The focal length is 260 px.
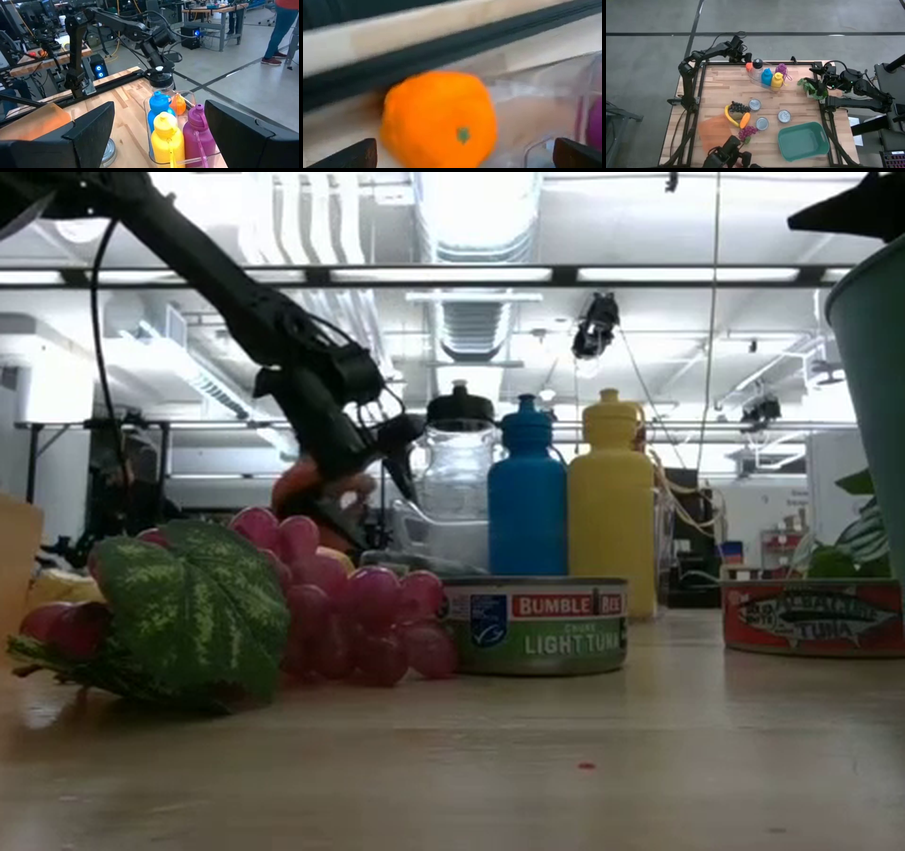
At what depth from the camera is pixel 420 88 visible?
14.2 cm

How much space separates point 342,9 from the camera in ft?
1.399

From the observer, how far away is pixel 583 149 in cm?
9.3

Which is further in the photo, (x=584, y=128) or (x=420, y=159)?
(x=584, y=128)

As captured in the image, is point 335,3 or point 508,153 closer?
point 508,153

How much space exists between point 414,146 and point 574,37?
23.2cm

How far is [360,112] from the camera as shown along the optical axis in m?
0.168

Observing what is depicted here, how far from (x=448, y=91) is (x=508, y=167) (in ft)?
0.431

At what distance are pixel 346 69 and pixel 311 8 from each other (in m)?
0.328

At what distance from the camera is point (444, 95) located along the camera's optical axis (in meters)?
0.140

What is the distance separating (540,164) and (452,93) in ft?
0.535

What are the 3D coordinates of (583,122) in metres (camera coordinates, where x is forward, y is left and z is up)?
(0.292, -0.146, -0.043)

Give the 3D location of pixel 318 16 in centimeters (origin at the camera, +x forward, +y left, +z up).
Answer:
(40.9, 21.1, 10.6)

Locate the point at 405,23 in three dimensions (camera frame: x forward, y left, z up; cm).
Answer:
(18.5, 3.3, 4.3)

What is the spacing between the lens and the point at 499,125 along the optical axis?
0.758 ft

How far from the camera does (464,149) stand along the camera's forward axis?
0.477 feet

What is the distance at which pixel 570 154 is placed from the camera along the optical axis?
0.095 meters

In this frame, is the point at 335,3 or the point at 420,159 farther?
the point at 335,3

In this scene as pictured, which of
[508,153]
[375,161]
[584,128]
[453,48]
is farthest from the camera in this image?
[584,128]

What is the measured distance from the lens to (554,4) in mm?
266

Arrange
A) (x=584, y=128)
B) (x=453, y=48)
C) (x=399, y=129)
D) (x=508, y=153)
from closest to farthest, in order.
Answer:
(x=399, y=129) < (x=453, y=48) < (x=508, y=153) < (x=584, y=128)

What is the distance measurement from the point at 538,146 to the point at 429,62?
0.151 m

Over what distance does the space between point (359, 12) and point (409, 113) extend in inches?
14.04
